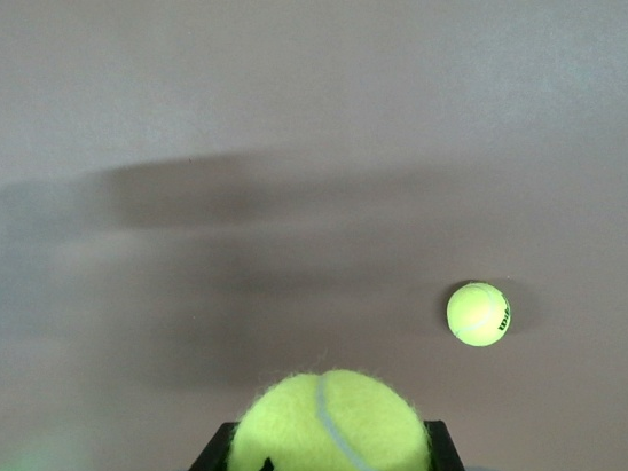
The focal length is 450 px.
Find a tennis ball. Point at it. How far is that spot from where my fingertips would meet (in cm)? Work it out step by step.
Where the fingertips would meet: at (333, 438), depth ≈ 16.4 cm
Tennis ball: at (330, 463), depth ≈ 11.1 cm
Ahead = object depth - fingertip depth = 11.1 - 16.4 = -5.3 cm
Right of the fingertips ≈ 0.3 cm
Down from the fingertips ≈ -1.3 cm
Total distance = √(ahead² + right² + down²) = √((-5.3)² + 0.3² + (-1.3)²) = 5.5 cm
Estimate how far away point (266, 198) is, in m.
0.527
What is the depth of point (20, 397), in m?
0.739
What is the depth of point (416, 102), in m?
0.456
